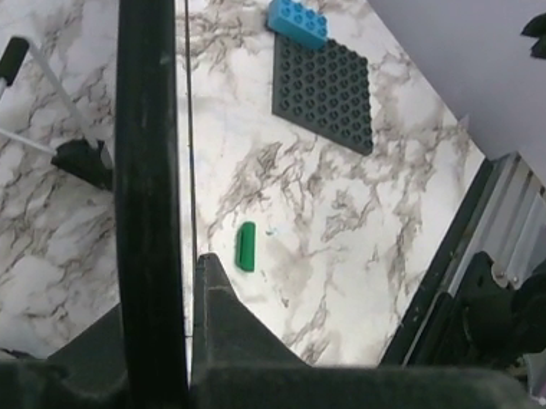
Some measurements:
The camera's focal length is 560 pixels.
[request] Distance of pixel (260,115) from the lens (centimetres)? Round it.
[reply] Looks like 54 cm.
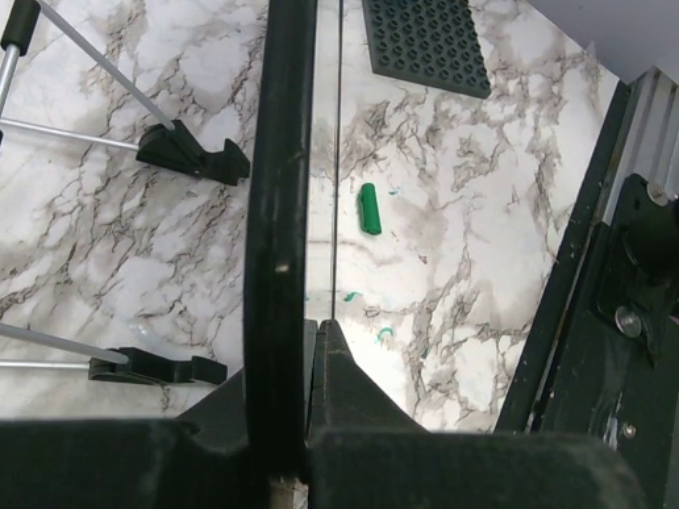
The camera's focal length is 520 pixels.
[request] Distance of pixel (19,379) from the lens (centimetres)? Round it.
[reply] Looks like 27 cm.
